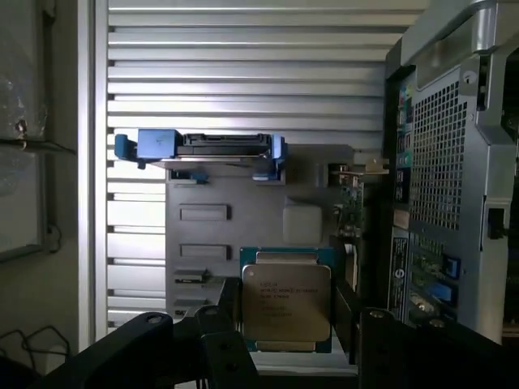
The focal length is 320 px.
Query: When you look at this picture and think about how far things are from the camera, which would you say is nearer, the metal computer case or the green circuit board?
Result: the metal computer case
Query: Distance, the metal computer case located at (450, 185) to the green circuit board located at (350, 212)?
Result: 9.3 centimeters
